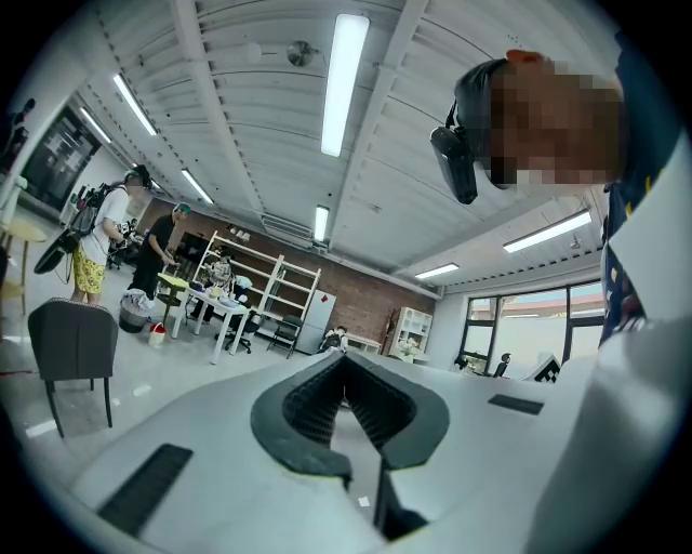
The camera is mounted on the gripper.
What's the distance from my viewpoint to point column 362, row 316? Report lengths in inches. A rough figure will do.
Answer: 186
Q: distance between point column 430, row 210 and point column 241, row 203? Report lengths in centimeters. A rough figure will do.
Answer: 430
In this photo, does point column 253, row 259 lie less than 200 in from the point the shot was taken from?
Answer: Yep.
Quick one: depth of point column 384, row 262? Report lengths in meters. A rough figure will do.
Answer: 4.57
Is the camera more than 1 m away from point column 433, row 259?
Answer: Yep.
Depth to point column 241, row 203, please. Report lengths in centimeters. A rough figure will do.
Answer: 363
